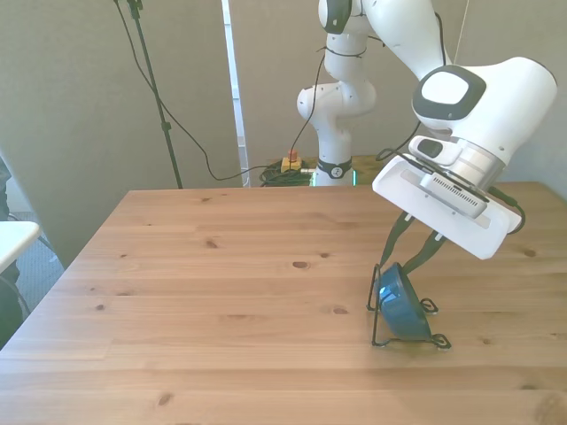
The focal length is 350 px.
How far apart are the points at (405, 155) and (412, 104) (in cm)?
9.7
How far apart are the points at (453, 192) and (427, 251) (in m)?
0.094
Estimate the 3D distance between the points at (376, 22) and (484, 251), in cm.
44.7
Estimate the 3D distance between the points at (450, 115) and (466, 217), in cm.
14.6
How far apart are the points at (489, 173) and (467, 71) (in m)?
0.151
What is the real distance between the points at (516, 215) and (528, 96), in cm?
15.8
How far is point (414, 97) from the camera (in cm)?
53.6
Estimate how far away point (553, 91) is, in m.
0.442
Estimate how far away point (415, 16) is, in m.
0.602
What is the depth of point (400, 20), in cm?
60.9
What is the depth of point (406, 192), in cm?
51.5
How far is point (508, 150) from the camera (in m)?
0.459
